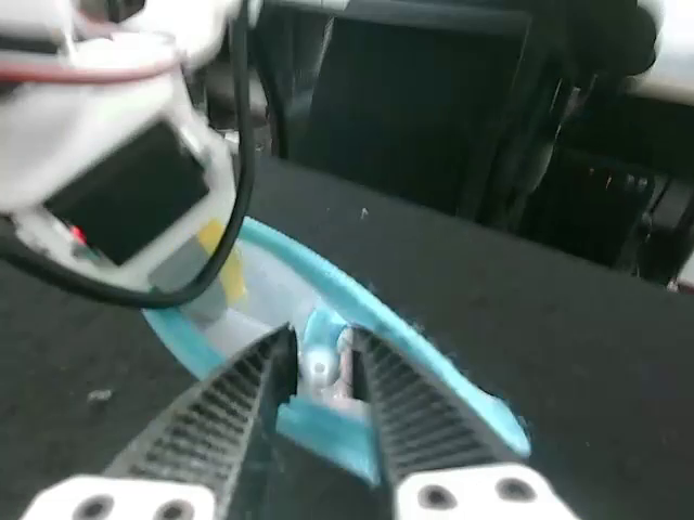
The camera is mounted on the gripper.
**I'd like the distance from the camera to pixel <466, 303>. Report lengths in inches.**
14.9 inches

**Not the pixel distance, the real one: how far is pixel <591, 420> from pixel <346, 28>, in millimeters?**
595 millimeters

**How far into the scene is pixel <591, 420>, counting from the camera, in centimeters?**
29.7 centimeters

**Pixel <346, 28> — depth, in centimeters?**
69.5 centimeters

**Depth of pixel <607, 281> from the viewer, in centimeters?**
40.9 centimeters

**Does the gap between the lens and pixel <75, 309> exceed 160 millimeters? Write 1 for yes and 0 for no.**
1

